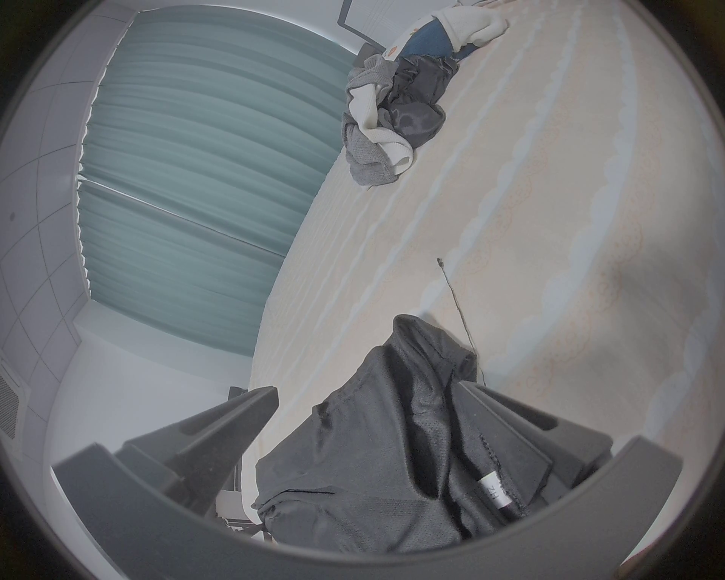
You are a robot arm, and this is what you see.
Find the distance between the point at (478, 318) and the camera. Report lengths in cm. The estimated depth of the point at (478, 318) from the camera is 11.3 cm.
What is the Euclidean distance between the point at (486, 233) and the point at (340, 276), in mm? The distance separating the point at (486, 233) and the point at (340, 276) is roughly 235 mm.
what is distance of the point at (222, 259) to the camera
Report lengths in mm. Along the camera's viewing axis, the point at (222, 259) is 1518 mm out.
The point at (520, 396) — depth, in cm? Seen from the camera, the point at (520, 396) lies at a depth of 7.6 cm.
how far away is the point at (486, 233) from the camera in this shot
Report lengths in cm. The point at (486, 233) lies at roughly 12.4 cm from the camera.
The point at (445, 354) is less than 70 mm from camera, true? no
